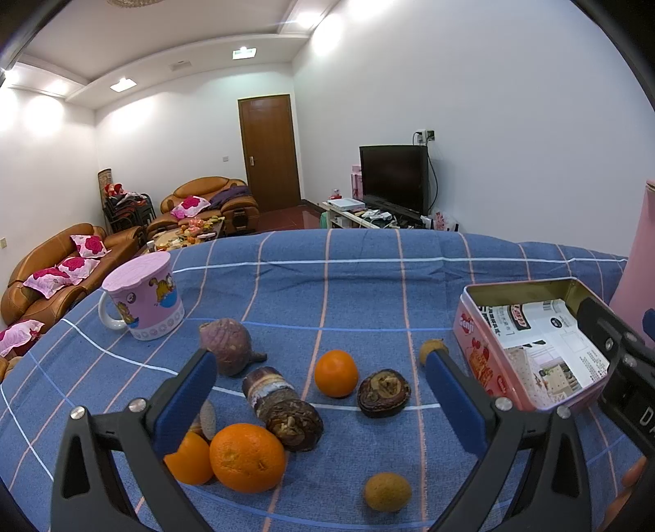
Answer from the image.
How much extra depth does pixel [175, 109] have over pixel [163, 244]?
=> 3.9 feet.
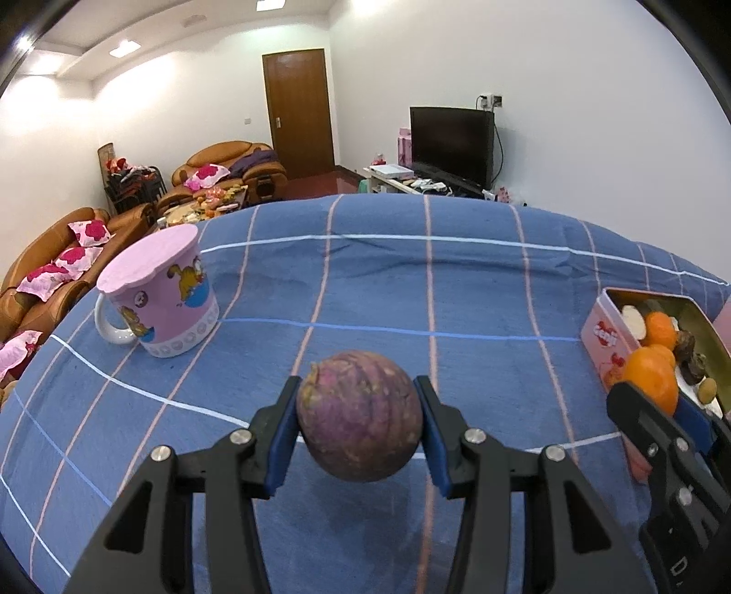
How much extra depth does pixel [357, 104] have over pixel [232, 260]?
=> 7.8 feet.
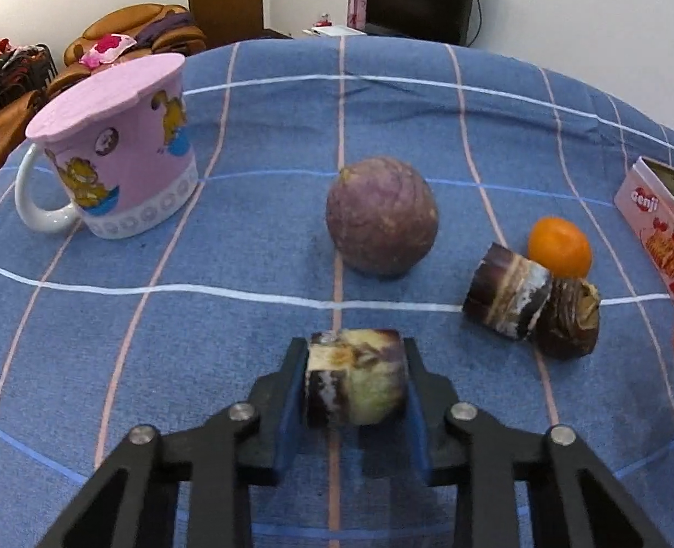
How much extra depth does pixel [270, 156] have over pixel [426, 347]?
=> 0.3 feet.
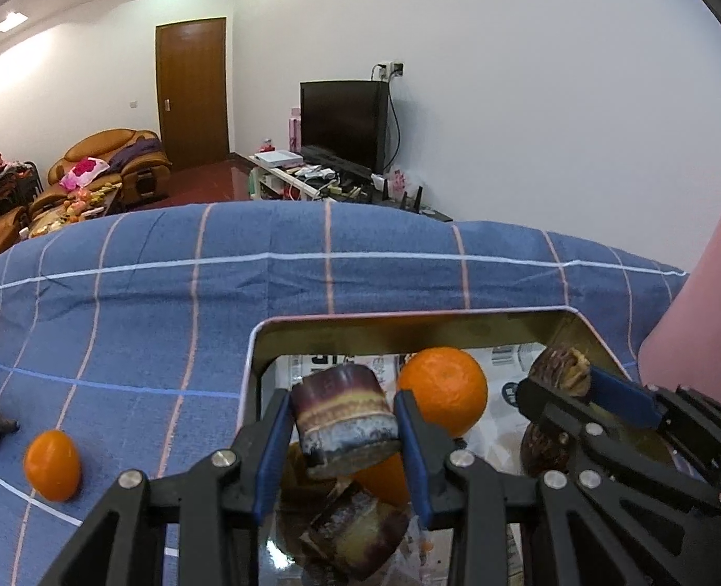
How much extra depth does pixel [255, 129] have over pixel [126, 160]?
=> 1.9 feet.
